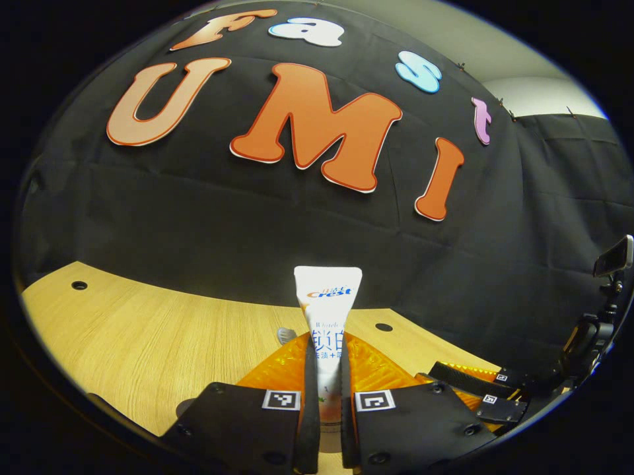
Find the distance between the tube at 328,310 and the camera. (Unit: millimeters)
131 mm
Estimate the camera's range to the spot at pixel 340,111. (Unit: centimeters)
42.6 cm
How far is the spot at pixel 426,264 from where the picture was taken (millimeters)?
694 mm
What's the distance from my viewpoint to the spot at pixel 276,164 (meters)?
0.434 m
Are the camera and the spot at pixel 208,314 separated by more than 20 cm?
yes
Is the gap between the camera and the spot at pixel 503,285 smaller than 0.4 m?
no
